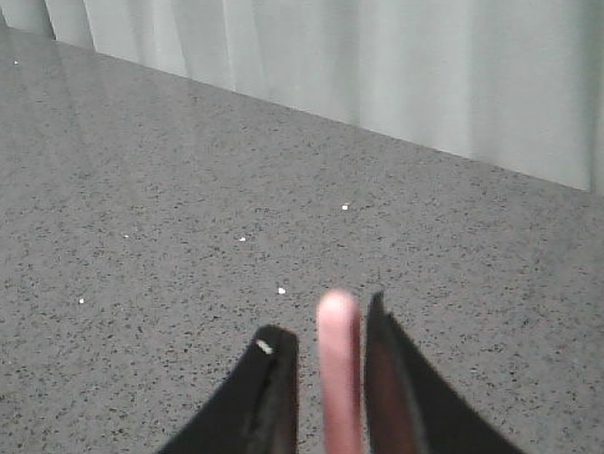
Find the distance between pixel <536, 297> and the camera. 17.3 inches
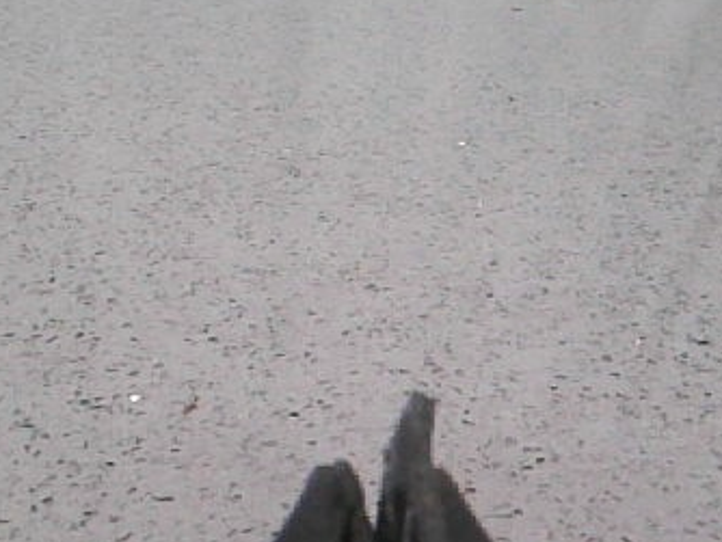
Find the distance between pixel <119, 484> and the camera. 8.6 inches
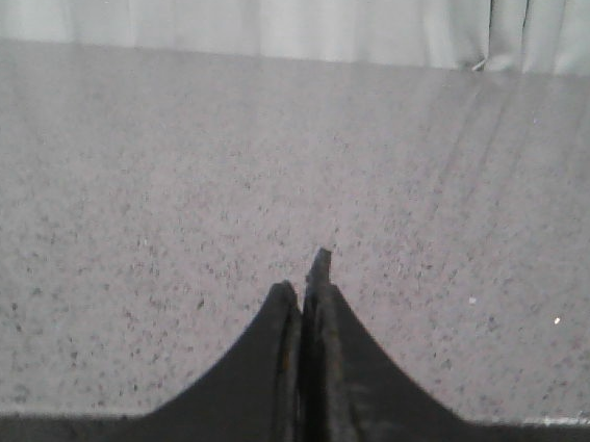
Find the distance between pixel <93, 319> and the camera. 10.2 inches
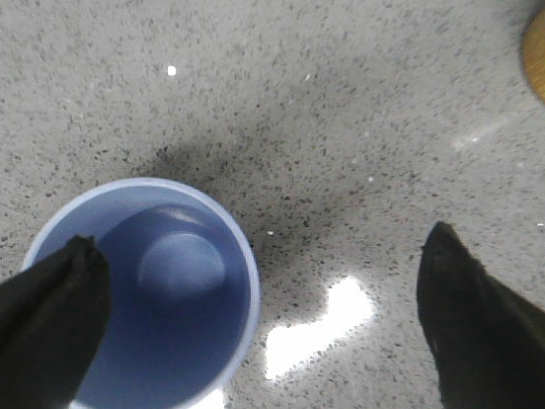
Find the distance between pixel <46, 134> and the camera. 10.8 inches
